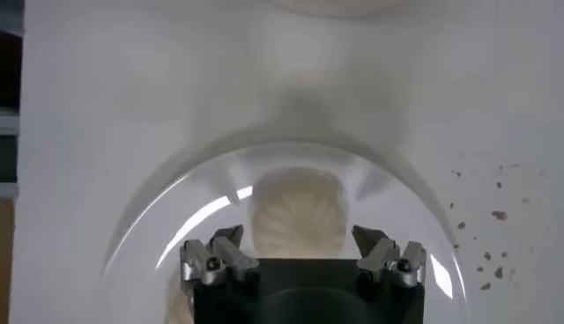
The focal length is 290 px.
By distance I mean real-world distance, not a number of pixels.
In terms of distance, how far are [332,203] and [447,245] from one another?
0.110 meters

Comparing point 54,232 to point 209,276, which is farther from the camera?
point 54,232

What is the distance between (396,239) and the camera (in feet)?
0.869

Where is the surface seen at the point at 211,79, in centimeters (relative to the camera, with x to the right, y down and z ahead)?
(-6.8, -7.7, 26.4)

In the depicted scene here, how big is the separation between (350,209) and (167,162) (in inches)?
6.71

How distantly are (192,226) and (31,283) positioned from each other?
14.8 cm

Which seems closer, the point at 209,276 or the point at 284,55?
the point at 209,276

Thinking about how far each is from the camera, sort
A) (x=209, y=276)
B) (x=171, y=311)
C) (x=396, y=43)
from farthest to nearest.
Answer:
(x=396, y=43)
(x=171, y=311)
(x=209, y=276)

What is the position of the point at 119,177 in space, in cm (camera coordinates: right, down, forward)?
(-14.7, 1.3, 25.5)

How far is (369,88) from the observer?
27.4 cm

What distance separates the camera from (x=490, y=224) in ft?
0.927

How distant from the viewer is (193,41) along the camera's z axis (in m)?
0.263

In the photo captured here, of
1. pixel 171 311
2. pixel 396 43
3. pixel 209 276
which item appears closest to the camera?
pixel 209 276

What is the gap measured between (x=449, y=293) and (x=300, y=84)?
237 mm

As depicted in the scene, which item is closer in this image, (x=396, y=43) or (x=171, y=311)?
(x=171, y=311)

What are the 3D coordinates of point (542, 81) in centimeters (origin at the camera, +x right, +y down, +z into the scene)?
(25.6, -8.1, 28.5)

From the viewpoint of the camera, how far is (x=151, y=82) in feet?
0.852

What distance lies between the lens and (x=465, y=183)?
0.923ft

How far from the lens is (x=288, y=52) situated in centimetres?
26.9

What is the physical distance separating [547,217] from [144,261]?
1.251 feet

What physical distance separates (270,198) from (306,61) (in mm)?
132

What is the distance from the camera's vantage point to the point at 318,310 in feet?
0.405

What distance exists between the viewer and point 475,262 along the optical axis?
0.280m
